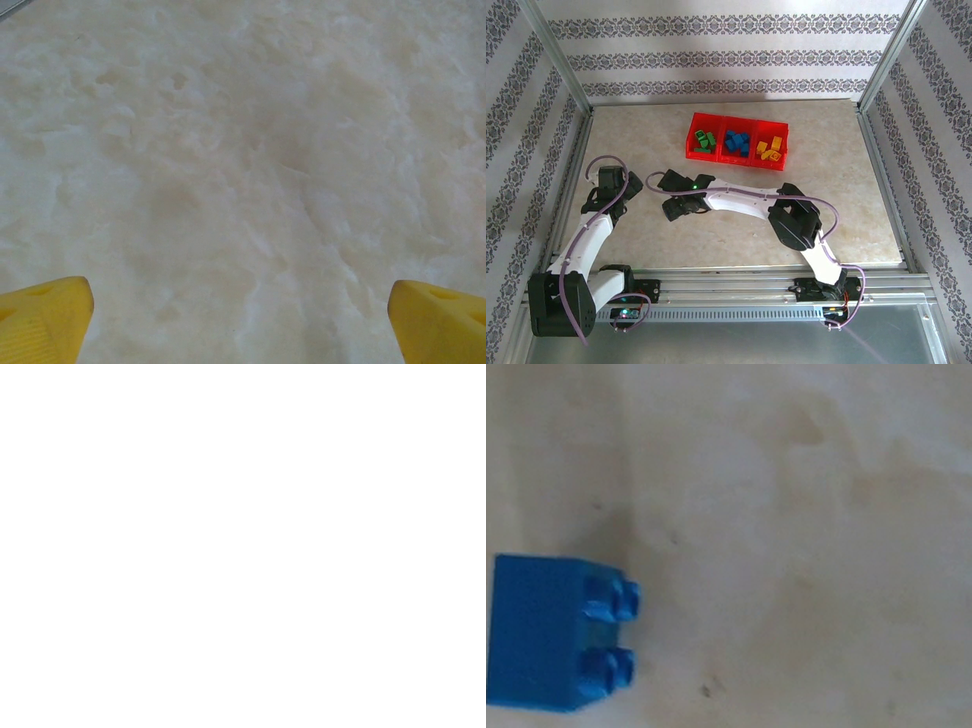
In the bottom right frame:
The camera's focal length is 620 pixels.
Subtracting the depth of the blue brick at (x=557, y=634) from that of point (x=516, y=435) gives 3.9 cm.
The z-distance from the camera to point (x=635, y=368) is 16.0 cm.
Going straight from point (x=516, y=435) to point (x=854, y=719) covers 11.1 cm.
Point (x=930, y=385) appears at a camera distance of 15.2 cm.
